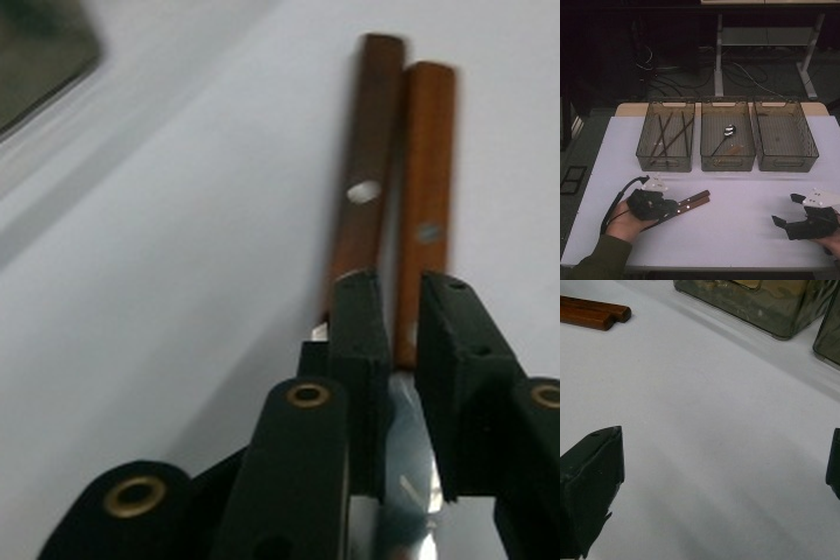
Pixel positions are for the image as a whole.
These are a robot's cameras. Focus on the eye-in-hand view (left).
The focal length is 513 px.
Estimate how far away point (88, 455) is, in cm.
11.7
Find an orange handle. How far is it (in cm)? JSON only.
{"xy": [427, 151], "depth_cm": 14.4}
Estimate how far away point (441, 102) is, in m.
0.152
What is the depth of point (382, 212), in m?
0.137
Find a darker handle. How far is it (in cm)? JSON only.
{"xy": [368, 151], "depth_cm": 14.3}
